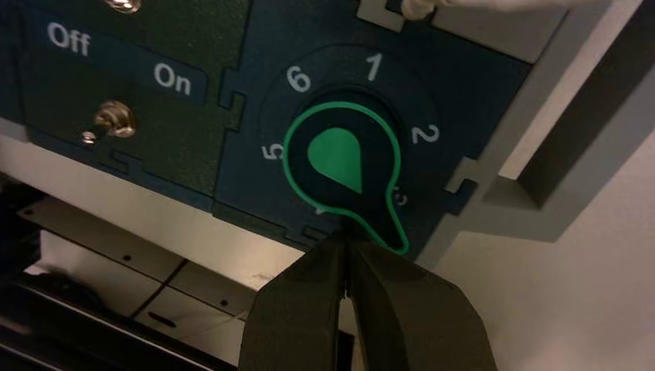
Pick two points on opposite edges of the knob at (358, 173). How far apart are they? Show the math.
Physical span ≈ 4.0 cm
Edge pixels: (287, 179), (400, 170)
Span in pixels = √((400 - 287)² + (179 - 170)²) = 113 px
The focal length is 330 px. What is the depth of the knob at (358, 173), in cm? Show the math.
Distance from the camera = focal length × physical span / span in pixels = 330 × 4.0 / 113 = 11.7 cm
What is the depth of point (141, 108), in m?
0.143
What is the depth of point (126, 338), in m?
0.344
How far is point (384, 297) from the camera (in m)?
0.080
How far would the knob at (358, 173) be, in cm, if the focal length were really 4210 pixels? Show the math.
Distance from the camera = focal length × physical span / span in pixels = 4210 × 4.0 / 113 = 149.0 cm
